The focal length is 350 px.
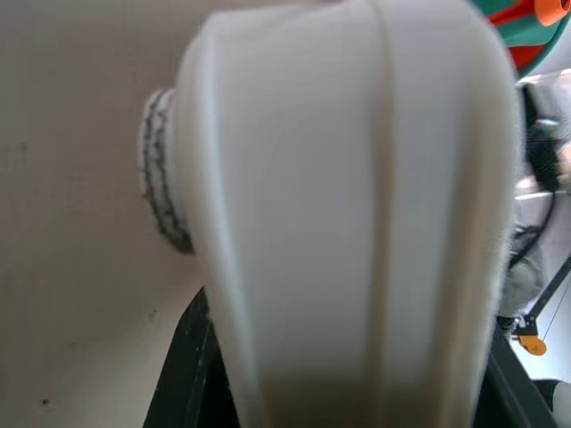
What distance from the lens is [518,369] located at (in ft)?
0.202

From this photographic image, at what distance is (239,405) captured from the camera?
0.058m

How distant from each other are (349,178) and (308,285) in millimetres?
17

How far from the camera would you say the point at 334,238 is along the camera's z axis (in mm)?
53

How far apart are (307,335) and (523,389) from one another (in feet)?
0.127

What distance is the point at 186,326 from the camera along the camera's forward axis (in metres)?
0.068

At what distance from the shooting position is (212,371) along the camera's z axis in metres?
0.060

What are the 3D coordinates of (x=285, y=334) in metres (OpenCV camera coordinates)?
(0.000, 0.019, 0.055)

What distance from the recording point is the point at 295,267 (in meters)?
0.054

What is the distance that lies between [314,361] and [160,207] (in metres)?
0.036

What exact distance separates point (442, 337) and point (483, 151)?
0.100 ft

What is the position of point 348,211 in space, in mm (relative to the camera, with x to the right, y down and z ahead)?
(9, 0, 53)

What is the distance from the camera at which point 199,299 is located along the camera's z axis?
7.5 cm

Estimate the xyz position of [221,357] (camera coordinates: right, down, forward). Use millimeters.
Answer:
(-11, 25, 62)

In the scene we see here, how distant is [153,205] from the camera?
0.060 metres

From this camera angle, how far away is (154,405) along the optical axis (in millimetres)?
56
